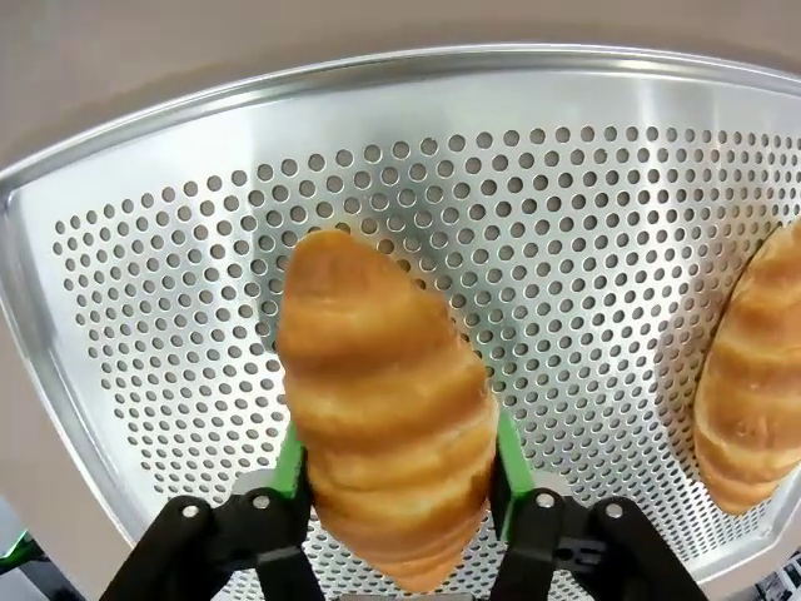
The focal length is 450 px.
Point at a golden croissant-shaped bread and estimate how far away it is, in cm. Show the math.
Position in the image: (393, 407)
Edge pixels: (298, 431), (485, 381)
Apparent span = √((485 − 298)² + (431 − 381)²) = 194 px
Real span ≈ 5.1 cm
Depth = focal length × real span / apparent span = 450 × 5.1 / 194 = 11.8 cm
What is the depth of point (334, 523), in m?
0.118
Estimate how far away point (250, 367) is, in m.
0.151
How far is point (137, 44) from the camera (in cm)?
10.7
